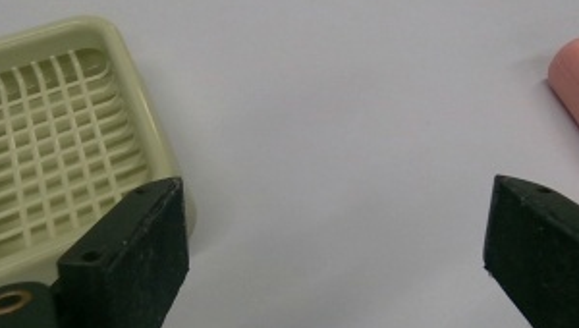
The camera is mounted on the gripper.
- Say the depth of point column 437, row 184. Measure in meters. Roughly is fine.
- I'd say 0.19 m.
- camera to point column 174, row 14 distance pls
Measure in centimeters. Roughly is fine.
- Point column 174, row 14 sits about 25 cm away.
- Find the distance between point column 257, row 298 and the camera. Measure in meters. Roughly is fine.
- Approximately 0.16 m.
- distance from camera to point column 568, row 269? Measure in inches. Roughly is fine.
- The camera is 3 in from point column 568, row 269.
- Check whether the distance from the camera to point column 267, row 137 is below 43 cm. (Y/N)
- Y
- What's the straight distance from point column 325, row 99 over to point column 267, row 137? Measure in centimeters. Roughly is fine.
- Around 4 cm.
